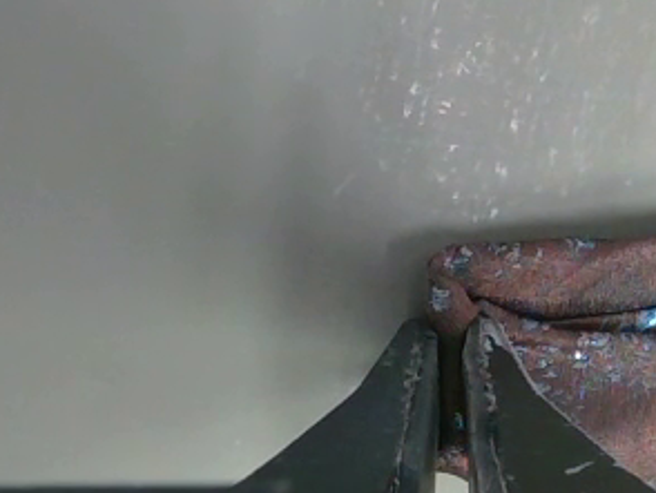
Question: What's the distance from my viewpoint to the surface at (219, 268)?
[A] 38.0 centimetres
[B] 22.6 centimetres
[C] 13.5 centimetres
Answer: [C]

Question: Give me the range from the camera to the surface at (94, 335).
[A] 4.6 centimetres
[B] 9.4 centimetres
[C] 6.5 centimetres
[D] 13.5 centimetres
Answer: [D]

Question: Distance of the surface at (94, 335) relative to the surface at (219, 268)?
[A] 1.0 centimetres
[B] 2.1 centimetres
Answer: [B]

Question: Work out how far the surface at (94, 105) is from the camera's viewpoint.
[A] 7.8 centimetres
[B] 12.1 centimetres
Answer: [B]

